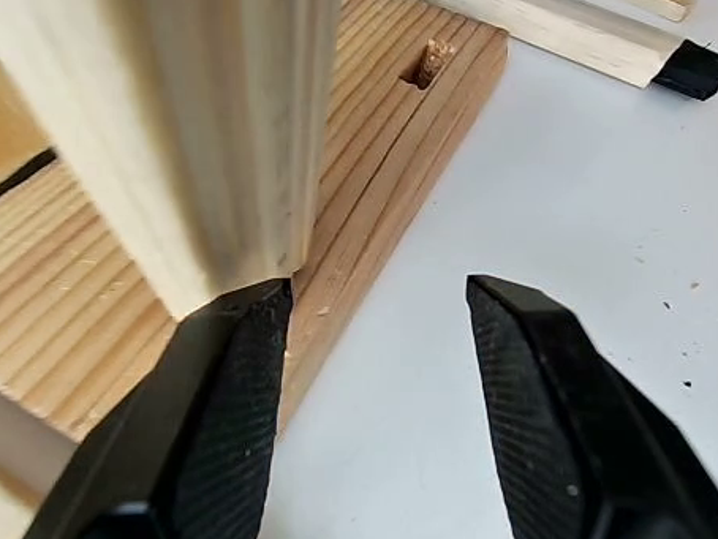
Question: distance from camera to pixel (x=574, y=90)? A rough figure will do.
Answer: Maybe 10 in.

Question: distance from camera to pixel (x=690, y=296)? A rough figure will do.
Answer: Maybe 7 in.

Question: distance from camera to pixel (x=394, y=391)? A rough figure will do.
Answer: Maybe 6 in.

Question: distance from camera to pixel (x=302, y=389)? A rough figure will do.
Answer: Maybe 6 in.

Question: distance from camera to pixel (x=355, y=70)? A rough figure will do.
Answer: Maybe 9 in.

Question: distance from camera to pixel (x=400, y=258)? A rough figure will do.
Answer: Maybe 7 in.

